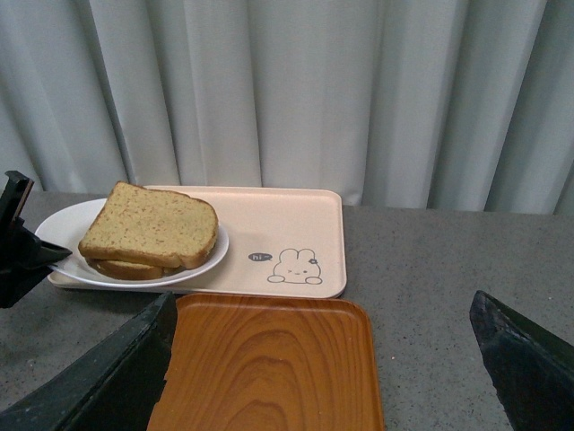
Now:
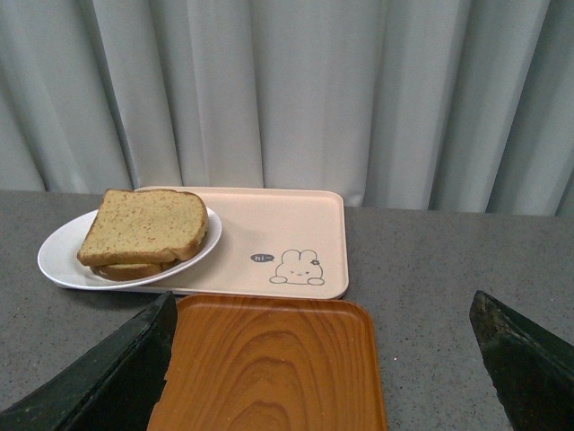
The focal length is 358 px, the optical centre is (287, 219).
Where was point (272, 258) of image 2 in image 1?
[269, 257]
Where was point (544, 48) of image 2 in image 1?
[542, 46]
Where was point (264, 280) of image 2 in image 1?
[261, 279]
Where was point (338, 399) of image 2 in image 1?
[335, 398]
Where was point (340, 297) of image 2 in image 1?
[338, 296]
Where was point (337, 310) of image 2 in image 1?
[335, 309]
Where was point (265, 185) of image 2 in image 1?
[263, 184]
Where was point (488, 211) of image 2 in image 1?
[486, 210]
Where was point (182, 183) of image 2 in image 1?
[180, 182]
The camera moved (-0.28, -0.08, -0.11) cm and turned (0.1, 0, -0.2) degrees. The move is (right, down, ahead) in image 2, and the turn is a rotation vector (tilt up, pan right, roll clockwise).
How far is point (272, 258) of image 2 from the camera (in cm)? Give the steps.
In image 1: (269, 257)
Lens distortion: small
Without the rotation = (269, 257) rotated by (-0.1, 0, 0.2) degrees = (269, 258)
Parallax in x = 269 − 272 = -3 px, too small to triangulate
Depth ≈ 49.3 cm
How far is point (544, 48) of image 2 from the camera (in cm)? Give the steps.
In image 1: (542, 46)
Lens distortion: small
Without the rotation = (542, 46) rotated by (-0.1, 0, 0.2) degrees = (542, 48)
Parallax in x = 542 − 544 = -2 px, too small to triangulate
Depth ≈ 49.4 cm
